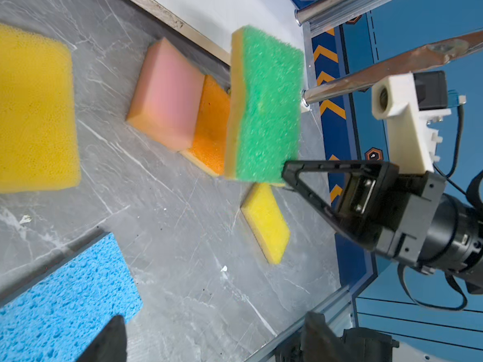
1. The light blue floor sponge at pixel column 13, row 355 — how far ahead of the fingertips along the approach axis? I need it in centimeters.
Around 5.5 centimeters to go.
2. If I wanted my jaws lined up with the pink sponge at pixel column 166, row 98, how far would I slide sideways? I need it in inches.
It comes to 1.9 inches left.
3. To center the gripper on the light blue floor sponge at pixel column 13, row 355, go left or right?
My answer: left.
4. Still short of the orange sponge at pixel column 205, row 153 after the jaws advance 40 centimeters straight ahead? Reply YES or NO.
NO
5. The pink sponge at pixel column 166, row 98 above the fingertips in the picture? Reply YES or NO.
YES.
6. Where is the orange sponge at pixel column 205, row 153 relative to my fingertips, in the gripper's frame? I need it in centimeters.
In the gripper frame, the offset from the fingertips to the orange sponge at pixel column 205, row 153 is 0.9 centimeters left, 5.0 centimeters down and 26.3 centimeters forward.
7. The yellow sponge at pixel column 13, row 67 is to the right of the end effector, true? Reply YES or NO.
NO
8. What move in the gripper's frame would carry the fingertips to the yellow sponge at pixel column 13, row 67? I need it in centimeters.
It's 14.2 centimeters left, 6.1 centimeters up and 14.9 centimeters forward.
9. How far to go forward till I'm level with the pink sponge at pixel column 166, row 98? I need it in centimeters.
24.1 centimeters more.
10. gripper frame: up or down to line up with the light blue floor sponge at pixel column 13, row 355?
It's down.
